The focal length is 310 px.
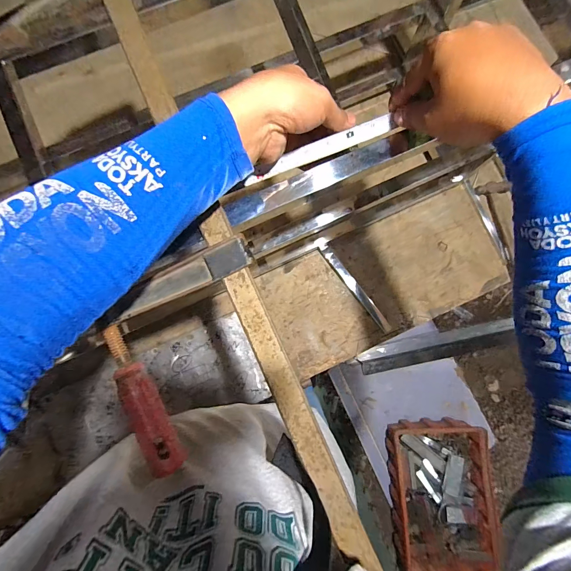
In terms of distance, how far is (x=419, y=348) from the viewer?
1.423m

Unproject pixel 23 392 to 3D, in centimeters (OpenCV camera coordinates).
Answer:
(-17.6, 7.1, 23.5)

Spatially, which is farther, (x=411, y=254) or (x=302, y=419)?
(x=411, y=254)

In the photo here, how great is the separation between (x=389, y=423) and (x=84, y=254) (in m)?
1.463

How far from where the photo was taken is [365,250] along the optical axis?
68.3 centimetres

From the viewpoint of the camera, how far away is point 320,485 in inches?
11.66

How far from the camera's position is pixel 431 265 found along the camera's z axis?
0.679 m

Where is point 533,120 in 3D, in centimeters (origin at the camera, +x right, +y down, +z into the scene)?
(16.9, -11.3, 19.4)

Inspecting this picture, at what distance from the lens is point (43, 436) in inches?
25.52

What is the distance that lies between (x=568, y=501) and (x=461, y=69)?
0.298 m

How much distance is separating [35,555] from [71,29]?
48.6cm

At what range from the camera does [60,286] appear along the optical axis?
8.16 inches

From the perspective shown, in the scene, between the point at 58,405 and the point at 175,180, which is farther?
the point at 58,405

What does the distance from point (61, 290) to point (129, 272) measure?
1.71 inches

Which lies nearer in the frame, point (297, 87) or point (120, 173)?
point (120, 173)

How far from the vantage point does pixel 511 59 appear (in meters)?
0.200

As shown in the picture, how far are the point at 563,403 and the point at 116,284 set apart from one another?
0.343 meters

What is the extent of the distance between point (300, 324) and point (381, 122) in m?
0.451

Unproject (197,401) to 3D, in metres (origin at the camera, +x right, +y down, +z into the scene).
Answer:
(-0.178, 0.237, 0.689)

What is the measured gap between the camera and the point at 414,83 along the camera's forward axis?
0.270m

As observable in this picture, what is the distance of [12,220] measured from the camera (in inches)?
7.74

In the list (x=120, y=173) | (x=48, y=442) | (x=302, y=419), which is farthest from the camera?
(x=48, y=442)

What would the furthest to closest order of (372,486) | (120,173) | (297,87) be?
(372,486)
(297,87)
(120,173)
